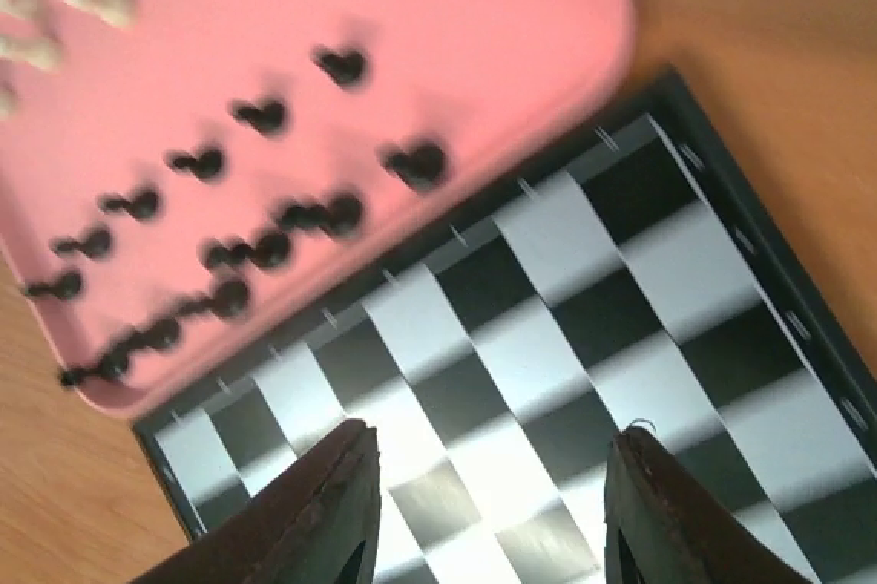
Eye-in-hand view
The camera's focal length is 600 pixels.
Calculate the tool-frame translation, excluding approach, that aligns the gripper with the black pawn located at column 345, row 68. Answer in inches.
2.4in left, then 1.3in up
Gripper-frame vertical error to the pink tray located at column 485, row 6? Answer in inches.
2.2in up
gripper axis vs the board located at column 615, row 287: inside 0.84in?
no
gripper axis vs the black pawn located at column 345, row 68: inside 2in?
no
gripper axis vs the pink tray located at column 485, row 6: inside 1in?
no
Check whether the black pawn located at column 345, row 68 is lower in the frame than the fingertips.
no
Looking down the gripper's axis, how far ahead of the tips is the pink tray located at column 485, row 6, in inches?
6.7in
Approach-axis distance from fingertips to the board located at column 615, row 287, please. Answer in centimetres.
10.7cm
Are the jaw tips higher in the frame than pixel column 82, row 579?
yes
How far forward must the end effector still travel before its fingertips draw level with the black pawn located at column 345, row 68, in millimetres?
172mm
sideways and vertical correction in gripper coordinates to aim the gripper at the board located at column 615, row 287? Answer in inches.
1.5in right, then 1.2in down
